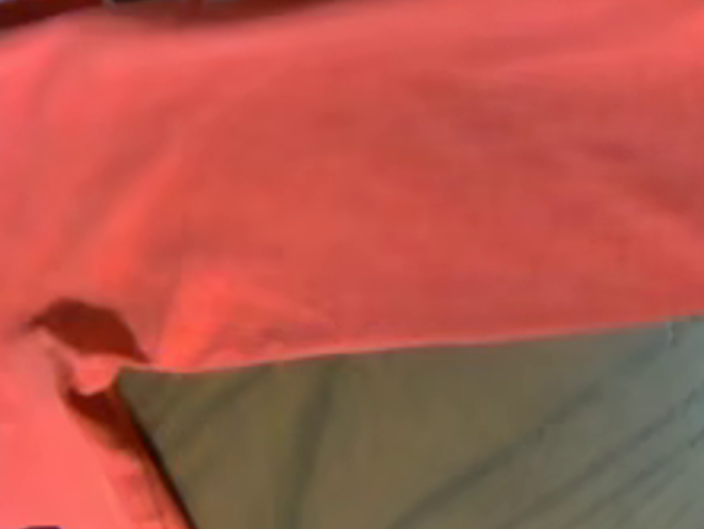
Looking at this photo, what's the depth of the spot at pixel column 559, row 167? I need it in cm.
25.5 centimeters
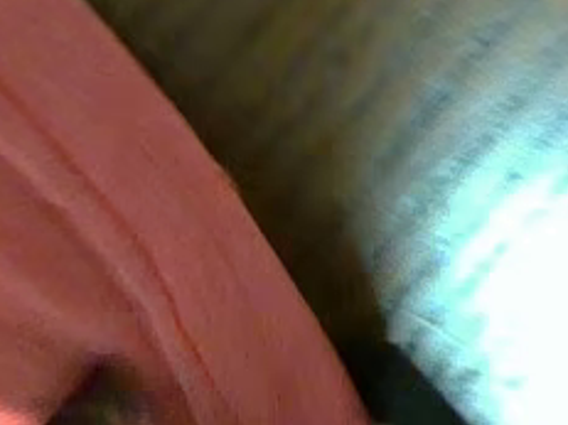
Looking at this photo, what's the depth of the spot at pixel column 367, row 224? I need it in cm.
9.0 centimeters
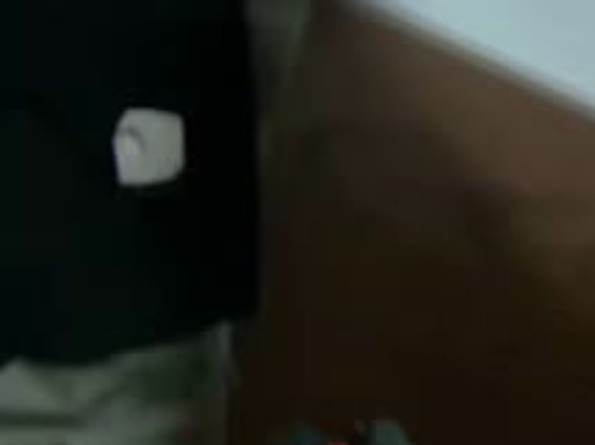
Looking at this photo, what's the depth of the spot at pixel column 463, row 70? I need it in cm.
57.3 centimeters
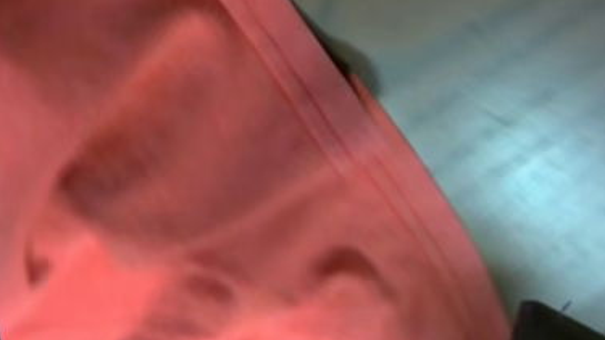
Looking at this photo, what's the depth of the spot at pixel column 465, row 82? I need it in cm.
18.3 centimeters
